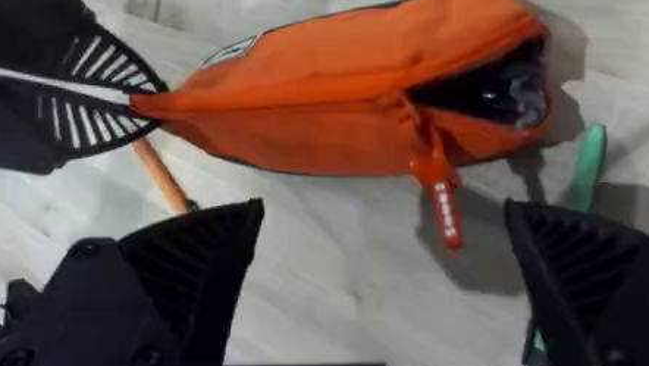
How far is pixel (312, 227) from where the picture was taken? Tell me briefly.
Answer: Estimated at 353 mm.
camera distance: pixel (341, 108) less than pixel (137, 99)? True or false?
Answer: true
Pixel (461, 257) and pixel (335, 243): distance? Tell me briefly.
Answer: roughly 86 mm
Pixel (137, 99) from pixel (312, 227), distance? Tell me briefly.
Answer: Roughly 130 mm.
